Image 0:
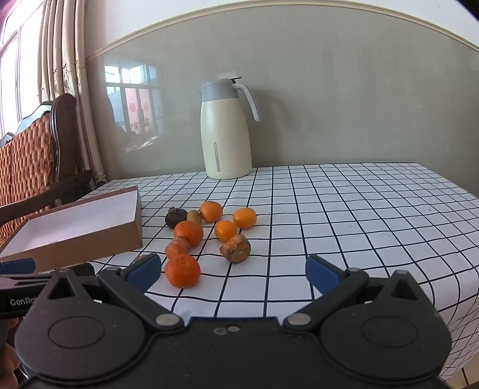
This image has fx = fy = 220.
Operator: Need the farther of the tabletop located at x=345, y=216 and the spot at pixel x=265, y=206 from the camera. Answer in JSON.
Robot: {"result": "spot at pixel x=265, y=206"}
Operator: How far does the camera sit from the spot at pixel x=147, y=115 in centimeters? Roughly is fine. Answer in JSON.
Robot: {"result_cm": 71}
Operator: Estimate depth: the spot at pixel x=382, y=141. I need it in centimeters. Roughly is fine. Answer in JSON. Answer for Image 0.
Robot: {"result_cm": 60}
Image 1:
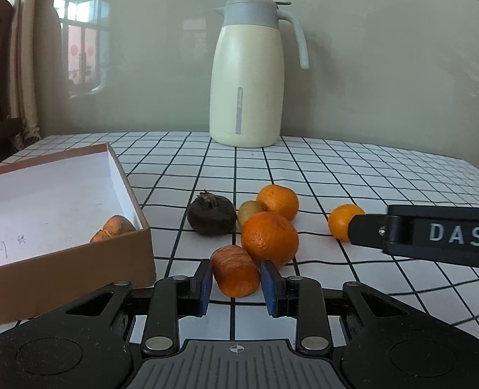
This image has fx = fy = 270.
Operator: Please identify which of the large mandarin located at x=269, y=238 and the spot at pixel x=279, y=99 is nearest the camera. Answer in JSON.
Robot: {"result": "large mandarin located at x=269, y=238"}
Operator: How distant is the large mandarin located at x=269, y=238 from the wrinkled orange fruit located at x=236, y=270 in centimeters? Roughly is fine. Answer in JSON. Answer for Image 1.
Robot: {"result_cm": 4}
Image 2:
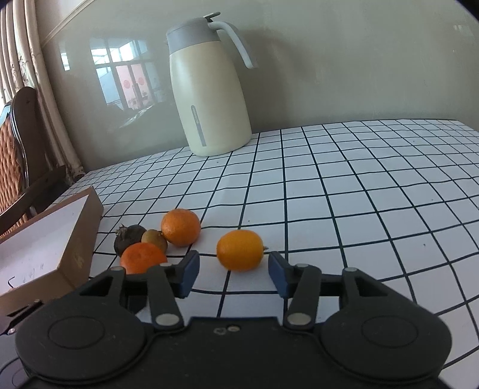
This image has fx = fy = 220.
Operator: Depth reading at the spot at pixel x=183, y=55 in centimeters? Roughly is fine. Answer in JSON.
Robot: {"result_cm": 32}
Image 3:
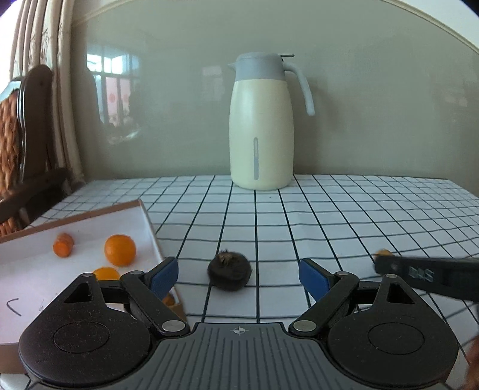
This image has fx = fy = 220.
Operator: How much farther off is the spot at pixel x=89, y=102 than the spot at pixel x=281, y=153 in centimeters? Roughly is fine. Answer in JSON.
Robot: {"result_cm": 9}
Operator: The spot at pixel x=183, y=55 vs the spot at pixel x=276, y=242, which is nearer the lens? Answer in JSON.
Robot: {"result": "spot at pixel x=276, y=242"}
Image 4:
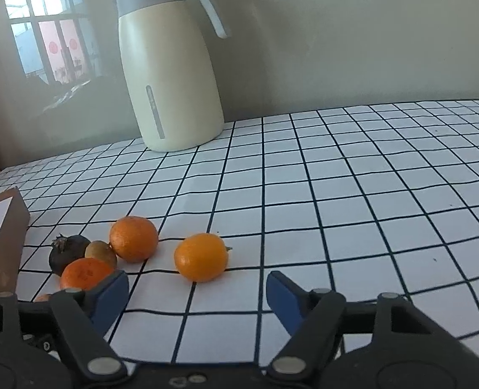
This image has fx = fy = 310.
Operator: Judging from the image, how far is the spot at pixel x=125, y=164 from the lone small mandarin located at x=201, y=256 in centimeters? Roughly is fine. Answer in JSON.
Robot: {"result_cm": 30}
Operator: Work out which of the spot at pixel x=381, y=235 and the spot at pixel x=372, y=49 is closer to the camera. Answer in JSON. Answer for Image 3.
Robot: {"result": "spot at pixel x=381, y=235"}
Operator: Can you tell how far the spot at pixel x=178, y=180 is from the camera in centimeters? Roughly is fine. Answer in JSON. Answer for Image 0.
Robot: {"result_cm": 65}
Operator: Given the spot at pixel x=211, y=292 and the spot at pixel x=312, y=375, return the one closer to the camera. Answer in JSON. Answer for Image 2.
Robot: {"result": "spot at pixel x=312, y=375"}
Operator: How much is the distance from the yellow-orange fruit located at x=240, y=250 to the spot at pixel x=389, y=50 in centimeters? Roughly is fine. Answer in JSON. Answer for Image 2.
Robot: {"result_cm": 56}
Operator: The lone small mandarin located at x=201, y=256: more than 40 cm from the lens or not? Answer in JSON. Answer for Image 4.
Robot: {"result": false}
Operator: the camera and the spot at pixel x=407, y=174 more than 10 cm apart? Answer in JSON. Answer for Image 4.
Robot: {"result": true}
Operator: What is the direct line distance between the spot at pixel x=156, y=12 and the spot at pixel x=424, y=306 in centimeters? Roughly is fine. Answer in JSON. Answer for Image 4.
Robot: {"result_cm": 43}
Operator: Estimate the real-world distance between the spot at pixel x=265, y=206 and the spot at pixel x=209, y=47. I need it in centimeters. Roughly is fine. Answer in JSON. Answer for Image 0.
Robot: {"result_cm": 55}
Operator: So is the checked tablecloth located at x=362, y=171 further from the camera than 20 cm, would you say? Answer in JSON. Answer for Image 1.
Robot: {"result": true}
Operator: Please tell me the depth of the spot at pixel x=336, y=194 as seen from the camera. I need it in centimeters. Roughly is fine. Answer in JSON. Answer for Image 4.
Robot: {"result_cm": 28}
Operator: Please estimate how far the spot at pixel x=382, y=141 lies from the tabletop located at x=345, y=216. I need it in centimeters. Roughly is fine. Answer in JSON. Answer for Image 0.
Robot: {"result_cm": 45}
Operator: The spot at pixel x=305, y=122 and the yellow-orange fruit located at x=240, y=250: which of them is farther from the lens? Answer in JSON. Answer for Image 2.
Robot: {"result": "spot at pixel x=305, y=122"}
